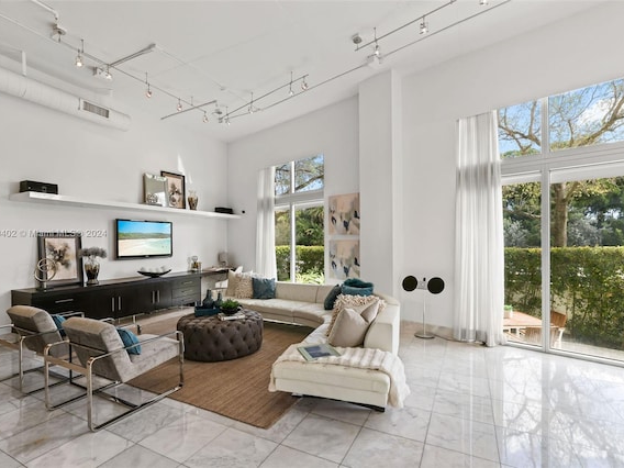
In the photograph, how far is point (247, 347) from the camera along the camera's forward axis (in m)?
4.22

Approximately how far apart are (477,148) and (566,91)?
1219 mm

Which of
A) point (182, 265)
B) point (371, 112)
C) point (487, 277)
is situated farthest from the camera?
point (182, 265)

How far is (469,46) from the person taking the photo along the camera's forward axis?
485 centimetres

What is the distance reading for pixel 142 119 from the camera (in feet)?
21.7

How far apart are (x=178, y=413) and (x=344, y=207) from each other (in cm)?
438

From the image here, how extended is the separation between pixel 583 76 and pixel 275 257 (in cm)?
612

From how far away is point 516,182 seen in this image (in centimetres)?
474

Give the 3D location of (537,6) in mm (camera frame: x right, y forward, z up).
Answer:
(2806, 3991, 2831)

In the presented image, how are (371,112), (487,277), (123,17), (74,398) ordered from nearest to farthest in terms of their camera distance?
(74,398), (123,17), (487,277), (371,112)

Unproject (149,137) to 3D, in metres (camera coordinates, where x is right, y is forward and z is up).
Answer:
(-3.34, 6.77, 1.98)

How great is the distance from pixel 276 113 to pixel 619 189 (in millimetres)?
5738

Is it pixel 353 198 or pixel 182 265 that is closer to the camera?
pixel 353 198

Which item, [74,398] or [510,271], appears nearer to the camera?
[74,398]

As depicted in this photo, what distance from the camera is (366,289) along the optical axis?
4.66 meters

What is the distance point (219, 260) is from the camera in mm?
8206

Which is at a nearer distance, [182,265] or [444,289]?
[444,289]

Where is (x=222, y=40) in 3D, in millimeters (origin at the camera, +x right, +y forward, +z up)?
(-1187, 4342, 2575)

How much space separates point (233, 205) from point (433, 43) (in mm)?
5681

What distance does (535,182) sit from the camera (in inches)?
181

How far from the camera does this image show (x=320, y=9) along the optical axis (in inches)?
150

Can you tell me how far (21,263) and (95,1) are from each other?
3842mm

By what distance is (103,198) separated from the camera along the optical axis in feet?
19.7
